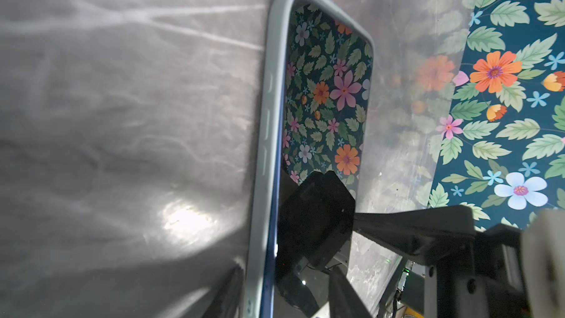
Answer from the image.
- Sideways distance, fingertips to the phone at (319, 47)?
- 1.7 cm to the right
